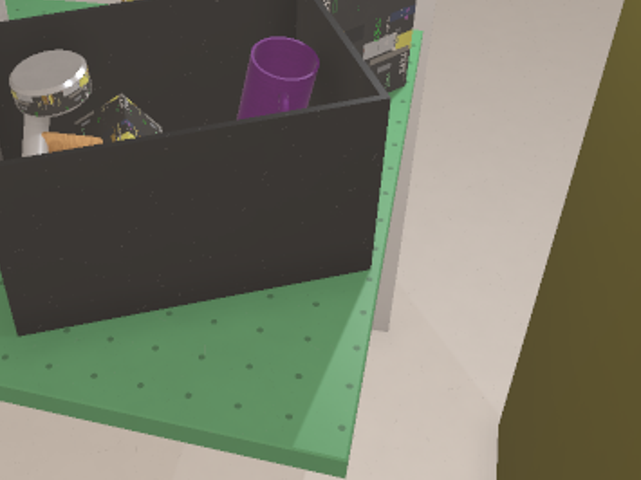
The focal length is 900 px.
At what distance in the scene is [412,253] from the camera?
2317 mm

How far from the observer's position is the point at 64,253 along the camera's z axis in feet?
2.73

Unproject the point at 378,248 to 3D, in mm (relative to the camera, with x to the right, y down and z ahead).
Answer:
(61, 8, 1012)

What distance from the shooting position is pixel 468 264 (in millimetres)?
2299

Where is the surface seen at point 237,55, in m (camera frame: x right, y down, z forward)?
(-0.096, -0.218, 1.049)

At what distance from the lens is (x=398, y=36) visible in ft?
3.87

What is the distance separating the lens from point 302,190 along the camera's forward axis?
34.58 inches

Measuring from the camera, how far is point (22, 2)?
4.592 feet

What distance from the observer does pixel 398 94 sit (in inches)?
48.51

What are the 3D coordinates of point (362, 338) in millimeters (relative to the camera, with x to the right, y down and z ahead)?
(39, 97, 916)

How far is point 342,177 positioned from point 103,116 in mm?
262

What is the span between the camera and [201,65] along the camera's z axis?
104.2 centimetres

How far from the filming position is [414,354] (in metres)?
2.08
